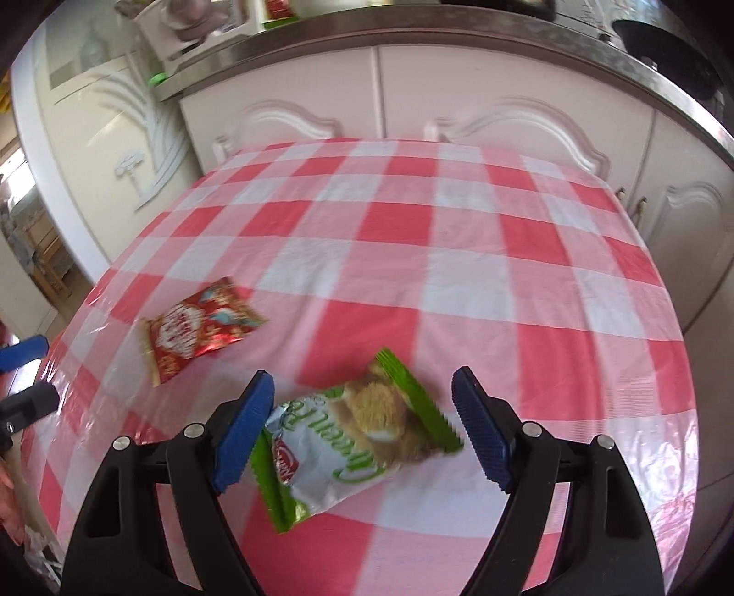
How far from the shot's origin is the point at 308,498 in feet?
0.263

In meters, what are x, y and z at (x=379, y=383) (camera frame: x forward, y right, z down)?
(0.107, 0.006, 0.033)

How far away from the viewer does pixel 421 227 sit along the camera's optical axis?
20.6cm

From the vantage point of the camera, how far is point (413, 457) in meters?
0.098

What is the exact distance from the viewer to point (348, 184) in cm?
26.4

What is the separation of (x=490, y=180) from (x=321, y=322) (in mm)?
224

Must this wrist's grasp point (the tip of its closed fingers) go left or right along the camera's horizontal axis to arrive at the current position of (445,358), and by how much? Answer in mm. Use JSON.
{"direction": "right", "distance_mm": 40}

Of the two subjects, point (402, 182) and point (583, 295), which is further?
point (402, 182)

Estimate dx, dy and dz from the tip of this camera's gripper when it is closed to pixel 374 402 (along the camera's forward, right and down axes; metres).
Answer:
(-0.029, 0.003, 0.002)

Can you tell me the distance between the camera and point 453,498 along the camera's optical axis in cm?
9.1

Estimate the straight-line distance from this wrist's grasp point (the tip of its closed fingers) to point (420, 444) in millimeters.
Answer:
43

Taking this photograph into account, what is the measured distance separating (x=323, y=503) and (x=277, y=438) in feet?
0.099

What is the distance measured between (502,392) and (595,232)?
0.632 feet

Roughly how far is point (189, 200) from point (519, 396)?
0.412m

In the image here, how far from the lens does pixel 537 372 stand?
121 millimetres

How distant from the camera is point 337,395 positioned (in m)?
0.100

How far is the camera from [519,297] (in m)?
0.153

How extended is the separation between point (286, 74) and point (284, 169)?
0.174 metres

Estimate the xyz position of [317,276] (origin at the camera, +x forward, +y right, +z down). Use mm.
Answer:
(183, -30, -15)

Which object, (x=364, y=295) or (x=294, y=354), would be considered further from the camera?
(x=364, y=295)

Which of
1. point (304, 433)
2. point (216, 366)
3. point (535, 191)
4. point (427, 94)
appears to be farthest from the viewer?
point (427, 94)

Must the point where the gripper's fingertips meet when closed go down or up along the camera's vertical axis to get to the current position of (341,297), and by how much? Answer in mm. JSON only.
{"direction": "up", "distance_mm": 37}

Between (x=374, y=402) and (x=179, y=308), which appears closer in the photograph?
(x=374, y=402)

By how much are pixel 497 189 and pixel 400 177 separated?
0.324 ft

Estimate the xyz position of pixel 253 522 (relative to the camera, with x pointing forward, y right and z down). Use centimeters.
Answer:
(8.9, -4.9, 10.1)

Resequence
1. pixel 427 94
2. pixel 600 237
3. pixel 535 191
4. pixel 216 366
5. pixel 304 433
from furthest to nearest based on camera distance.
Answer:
pixel 427 94 → pixel 535 191 → pixel 600 237 → pixel 216 366 → pixel 304 433

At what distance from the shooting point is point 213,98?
35.4 cm
